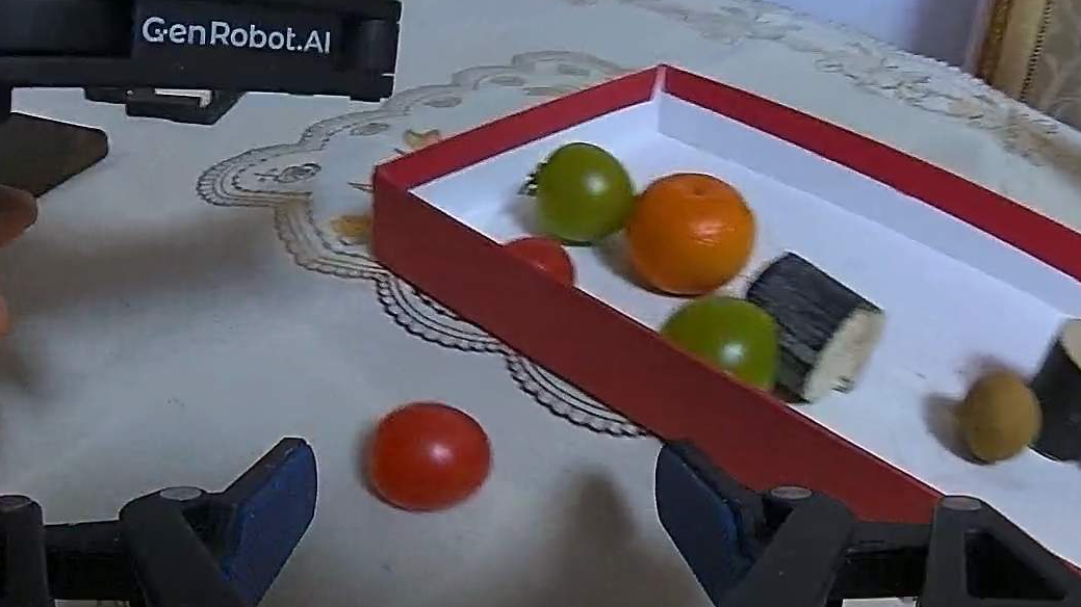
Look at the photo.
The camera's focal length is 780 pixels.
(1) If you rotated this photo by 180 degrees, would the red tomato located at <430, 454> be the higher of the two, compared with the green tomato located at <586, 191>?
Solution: Yes
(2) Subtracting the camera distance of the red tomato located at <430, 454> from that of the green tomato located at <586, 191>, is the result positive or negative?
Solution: Positive
